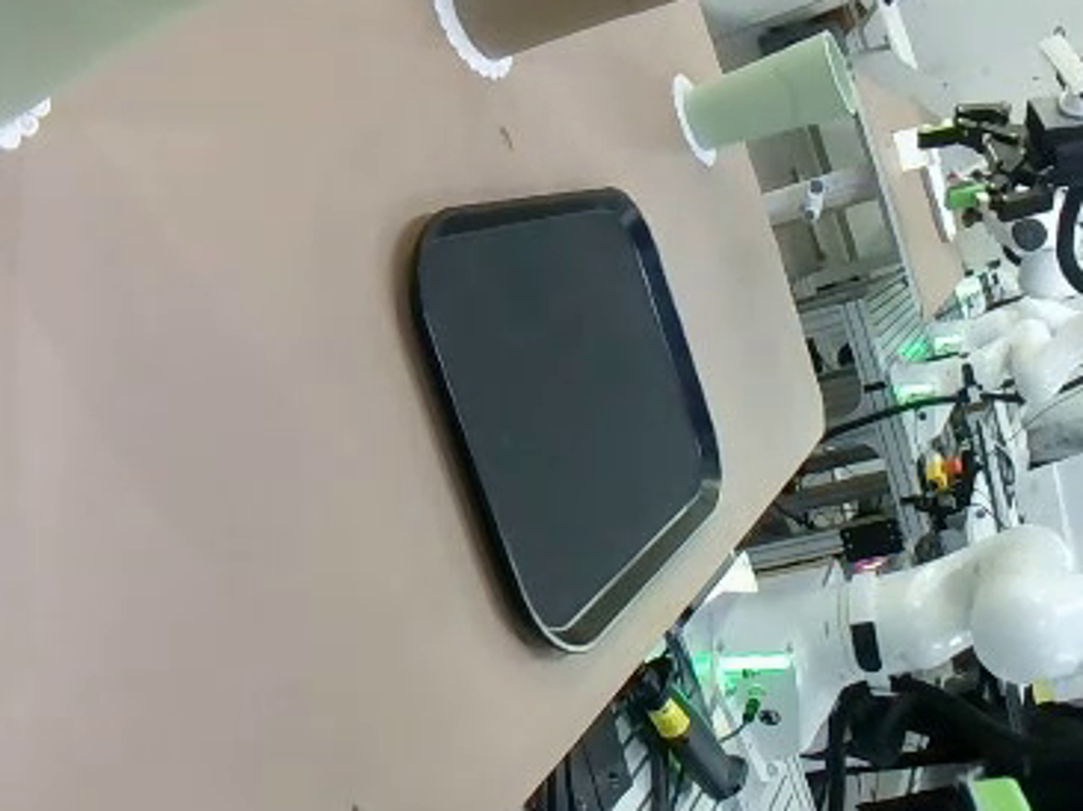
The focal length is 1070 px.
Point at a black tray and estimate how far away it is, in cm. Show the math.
Location: (575, 404)
Opposite edges: (509, 204), (636, 592)
Apparent size = sqrt((636 - 509)**2 + (592 - 204)**2) = 408 px
Physical size ~ 26.0 cm
Distance = focal length * physical size / apparent size = 1070 * 26.0 / 408 = 68.2 cm
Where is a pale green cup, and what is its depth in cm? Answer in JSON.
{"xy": [797, 90], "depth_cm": 99.9}
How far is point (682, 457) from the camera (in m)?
0.82
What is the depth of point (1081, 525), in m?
2.61
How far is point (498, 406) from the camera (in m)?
0.60
